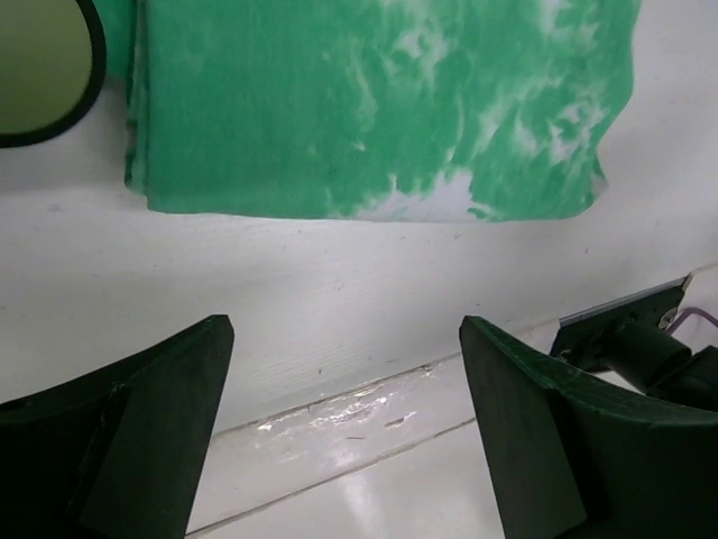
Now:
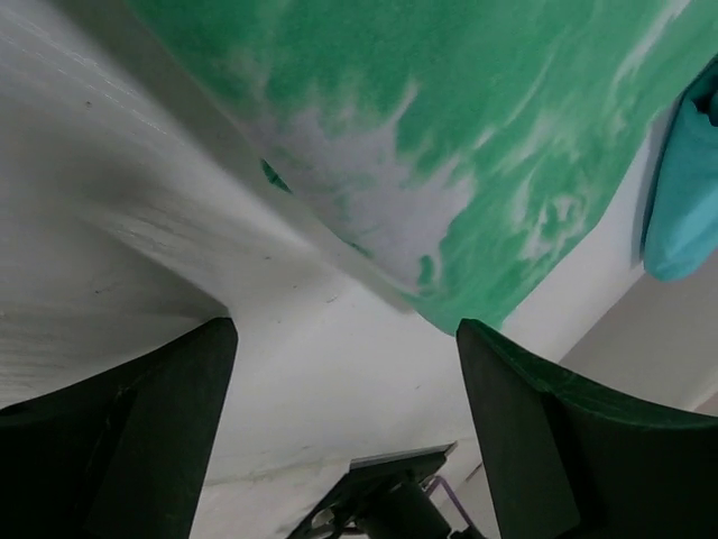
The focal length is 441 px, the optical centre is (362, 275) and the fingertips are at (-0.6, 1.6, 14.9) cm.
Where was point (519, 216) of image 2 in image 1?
[532, 145]
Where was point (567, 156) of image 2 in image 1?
[548, 88]
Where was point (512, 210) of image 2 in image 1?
[521, 147]
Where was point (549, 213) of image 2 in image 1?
[560, 125]
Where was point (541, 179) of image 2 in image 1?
[533, 115]
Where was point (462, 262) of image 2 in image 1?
[502, 194]
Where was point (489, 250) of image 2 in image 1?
[520, 177]
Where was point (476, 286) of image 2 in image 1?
[526, 198]
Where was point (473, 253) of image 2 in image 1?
[508, 185]
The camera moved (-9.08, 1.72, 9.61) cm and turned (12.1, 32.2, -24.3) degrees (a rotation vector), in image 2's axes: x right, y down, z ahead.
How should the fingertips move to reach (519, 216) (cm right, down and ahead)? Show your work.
In image 1: (532, 145)
Lens distortion: small
With the camera's turn undone = (532, 145) rotated by (-12.1, -32.2, 24.3) degrees = (296, 270)
Shift in x = 296 - 519 = -223 px
Pixels from centre = 296 - 362 = -66 px
Depth = (focal length · move right - pixels from centre · move ahead) / shift = (441 · (-9.08) - (-66) · 9.61) / (-223) = (-4004.28 - (-634.26)) / (-223) = -3370.02 / (-223) = 15.1 cm
Right of the camera = (x - centre x) · depth / focal length = (519 - 362) · 15.1 / 441 = 5.4 cm
Down from the camera = (y - centre y) · depth / focal length = (216 - 275) · 15.1 / 441 = -2.0 cm
Offset = (right, down, depth) - fingertips = (5.4, -2.0, 15.1) - (-0.6, 1.6, 14.9) = (6.0, -3.6, 0.2) cm
Between the fingers? no
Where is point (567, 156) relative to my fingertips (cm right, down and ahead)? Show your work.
In image 1: (548, 88)
Lens distortion: small
With the camera's turn undone = (548, 88) rotated by (-12.1, -32.2, 24.3) degrees = (326, 232)
Shift in x = 326 - 567 = -241 px
Pixels from centre = 326 - 362 = -36 px
Depth = (focal length · move right - pixels from centre · move ahead) / shift = (441 · (-9.08) - (-36) · 9.61) / (-241) = (-4004.28 - (-345.96)) / (-241) = -3658.32 / (-241) = 15.2 cm
Right of the camera = (x - centre x) · depth / focal length = (567 - 362) · 15.2 / 441 = 7.1 cm
Down from the camera = (y - centre y) · depth / focal length = (156 - 275) · 15.2 / 441 = -4.1 cm
Offset = (right, down, depth) - fingertips = (7.1, -4.1, 15.2) - (-0.6, 1.6, 14.9) = (7.7, -5.7, 0.3) cm
Between the fingers? no
